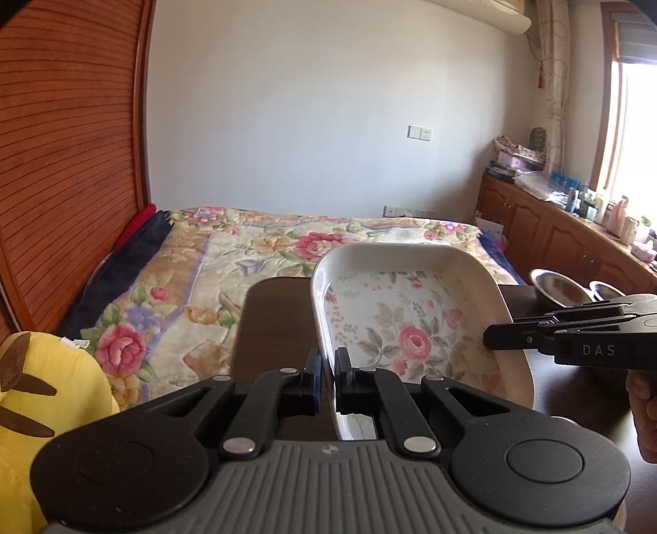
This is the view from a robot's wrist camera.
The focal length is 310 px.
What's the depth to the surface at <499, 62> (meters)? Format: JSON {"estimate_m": 1.608}
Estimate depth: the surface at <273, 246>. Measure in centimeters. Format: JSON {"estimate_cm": 108.5}
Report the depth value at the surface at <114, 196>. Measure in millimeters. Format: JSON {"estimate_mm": 771}
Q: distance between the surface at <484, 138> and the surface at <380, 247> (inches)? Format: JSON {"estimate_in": 92.7}
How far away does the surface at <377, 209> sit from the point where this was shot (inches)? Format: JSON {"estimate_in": 85.6}
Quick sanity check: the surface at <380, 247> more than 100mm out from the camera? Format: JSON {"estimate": true}
